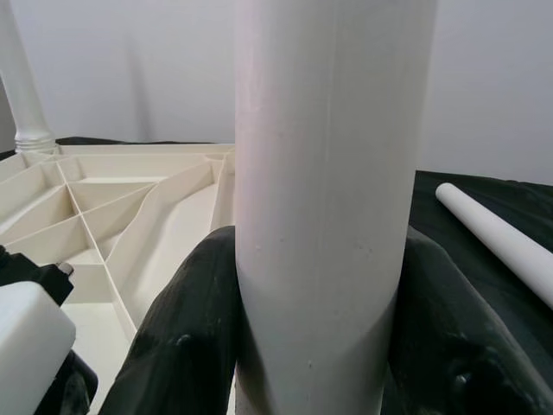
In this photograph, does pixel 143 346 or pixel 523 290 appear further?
pixel 523 290

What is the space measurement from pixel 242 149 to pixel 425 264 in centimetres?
4.1

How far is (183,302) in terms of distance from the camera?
6.0cm

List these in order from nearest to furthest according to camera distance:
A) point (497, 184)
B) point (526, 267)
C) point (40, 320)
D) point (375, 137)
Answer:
point (375, 137) → point (40, 320) → point (526, 267) → point (497, 184)

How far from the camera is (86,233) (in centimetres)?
37.3

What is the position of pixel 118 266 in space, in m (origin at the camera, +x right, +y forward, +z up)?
(-0.147, 0.328, -0.058)

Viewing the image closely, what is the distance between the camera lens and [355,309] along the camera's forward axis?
0.062m

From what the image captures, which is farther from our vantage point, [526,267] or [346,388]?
[526,267]

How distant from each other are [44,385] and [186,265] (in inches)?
2.21

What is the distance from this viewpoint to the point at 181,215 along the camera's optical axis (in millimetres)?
456

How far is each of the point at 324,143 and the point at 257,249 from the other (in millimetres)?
22

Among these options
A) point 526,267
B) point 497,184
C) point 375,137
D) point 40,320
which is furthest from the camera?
point 497,184

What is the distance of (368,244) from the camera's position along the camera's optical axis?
0.060 m

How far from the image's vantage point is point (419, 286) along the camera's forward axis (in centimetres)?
6.4

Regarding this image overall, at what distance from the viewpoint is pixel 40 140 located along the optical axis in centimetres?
49.5

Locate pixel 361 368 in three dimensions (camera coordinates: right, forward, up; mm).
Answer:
(17, 68, -32)

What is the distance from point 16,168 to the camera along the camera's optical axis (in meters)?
0.482

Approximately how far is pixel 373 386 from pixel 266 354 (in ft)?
0.078

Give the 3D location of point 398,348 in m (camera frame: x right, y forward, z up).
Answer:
(0.024, 0.068, -0.028)

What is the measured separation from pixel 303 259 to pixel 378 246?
1.3cm

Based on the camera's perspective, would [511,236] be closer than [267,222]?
No

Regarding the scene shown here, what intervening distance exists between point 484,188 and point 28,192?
637mm

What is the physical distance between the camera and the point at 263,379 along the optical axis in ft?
0.228
